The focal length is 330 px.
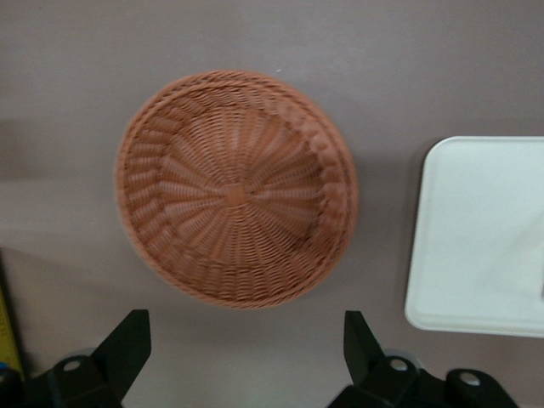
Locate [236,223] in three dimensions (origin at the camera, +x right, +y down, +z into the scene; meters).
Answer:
(-0.051, 0.020, 0.445)

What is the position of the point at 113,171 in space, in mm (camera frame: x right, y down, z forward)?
(-224, -52, 458)

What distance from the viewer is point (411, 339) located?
48.1cm

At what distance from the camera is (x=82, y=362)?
0.106 meters

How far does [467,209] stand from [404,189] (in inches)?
3.23

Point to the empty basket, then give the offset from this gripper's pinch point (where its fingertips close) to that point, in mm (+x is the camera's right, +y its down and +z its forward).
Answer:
[234,192], offset (-40, -73, 269)

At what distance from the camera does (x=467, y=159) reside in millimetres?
392

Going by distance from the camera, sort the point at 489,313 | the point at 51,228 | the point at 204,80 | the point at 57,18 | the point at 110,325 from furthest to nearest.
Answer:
the point at 110,325
the point at 51,228
the point at 489,313
the point at 57,18
the point at 204,80

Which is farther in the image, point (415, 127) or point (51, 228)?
point (51, 228)

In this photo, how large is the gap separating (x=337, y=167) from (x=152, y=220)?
251mm

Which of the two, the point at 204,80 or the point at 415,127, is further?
the point at 415,127

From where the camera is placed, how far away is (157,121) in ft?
1.271

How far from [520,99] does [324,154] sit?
8.96 inches

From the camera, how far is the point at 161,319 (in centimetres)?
52.6

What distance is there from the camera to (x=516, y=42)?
353mm

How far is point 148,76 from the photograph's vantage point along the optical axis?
16.24 inches

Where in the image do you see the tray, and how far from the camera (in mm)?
(484, 230), 416 mm

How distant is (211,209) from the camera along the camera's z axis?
0.445 meters

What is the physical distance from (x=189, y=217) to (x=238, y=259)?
89mm
